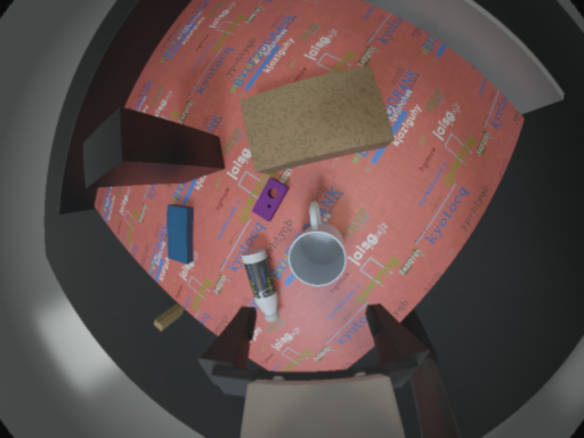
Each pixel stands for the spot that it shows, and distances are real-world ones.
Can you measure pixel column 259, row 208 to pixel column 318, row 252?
130 millimetres
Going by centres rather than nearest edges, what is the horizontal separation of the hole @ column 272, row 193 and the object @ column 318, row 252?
122 millimetres
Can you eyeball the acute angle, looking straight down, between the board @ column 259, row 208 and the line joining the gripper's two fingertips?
59 deg
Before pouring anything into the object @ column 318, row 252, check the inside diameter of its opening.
79 millimetres
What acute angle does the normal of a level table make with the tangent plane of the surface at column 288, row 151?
90 deg
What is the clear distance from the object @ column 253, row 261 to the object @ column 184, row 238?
131 millimetres
